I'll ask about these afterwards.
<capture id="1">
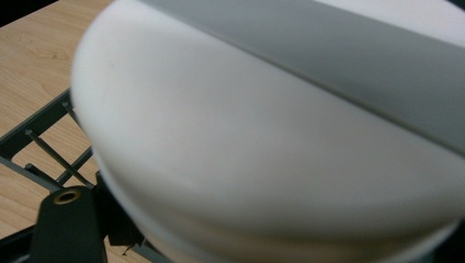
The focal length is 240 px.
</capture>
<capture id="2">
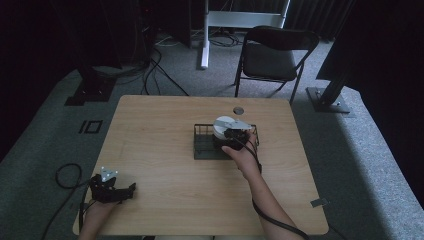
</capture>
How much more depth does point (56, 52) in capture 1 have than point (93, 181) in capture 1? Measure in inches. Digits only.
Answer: 4.7
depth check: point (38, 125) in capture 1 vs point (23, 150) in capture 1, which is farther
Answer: point (23, 150) in capture 1
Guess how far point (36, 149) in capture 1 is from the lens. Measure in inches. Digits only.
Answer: 8.8
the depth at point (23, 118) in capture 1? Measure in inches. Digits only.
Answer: 9.8
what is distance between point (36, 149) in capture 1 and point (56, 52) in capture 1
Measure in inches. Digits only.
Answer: 6.7
